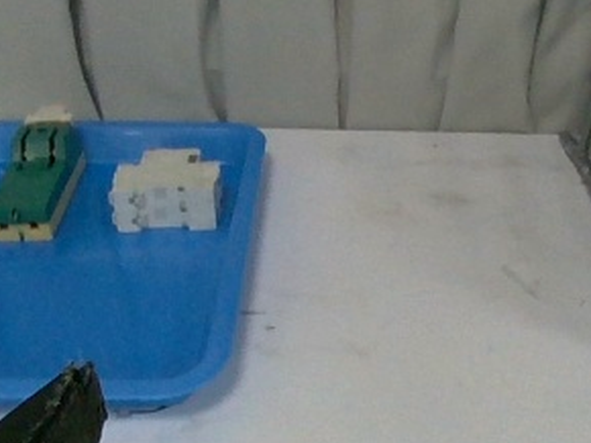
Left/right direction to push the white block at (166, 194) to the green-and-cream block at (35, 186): left.
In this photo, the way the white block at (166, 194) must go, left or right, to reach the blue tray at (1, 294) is left.
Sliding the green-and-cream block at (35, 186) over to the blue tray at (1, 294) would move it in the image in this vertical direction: down.
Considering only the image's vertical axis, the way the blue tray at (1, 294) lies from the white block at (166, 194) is down.
